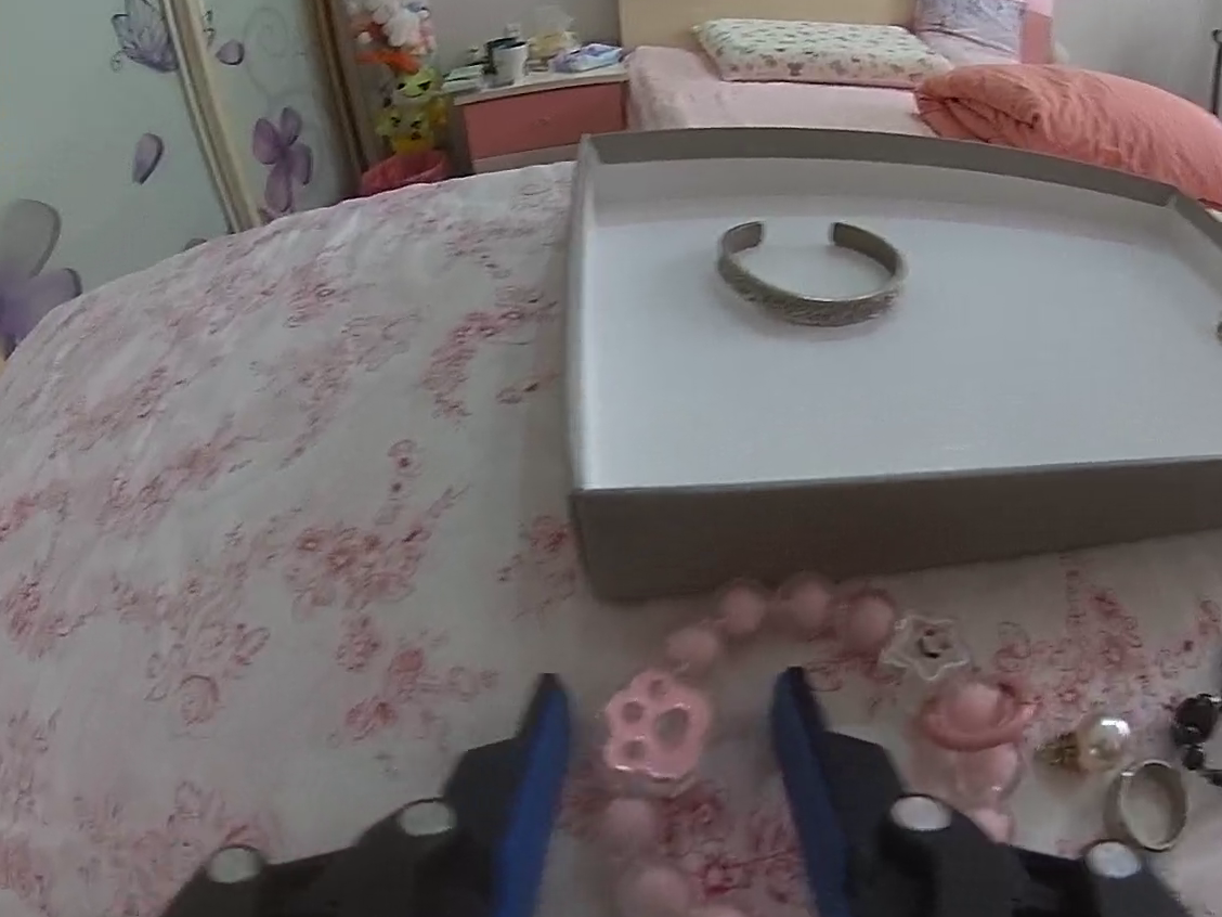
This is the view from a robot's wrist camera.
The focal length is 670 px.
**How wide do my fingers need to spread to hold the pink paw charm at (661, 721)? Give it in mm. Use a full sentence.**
The physical width of the pink paw charm at (661, 721) comes out to 19 mm.

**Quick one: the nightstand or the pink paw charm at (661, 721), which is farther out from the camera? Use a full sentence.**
Comparing how far the pink paw charm at (661, 721) and the nightstand are from the camera, the farther is the nightstand.

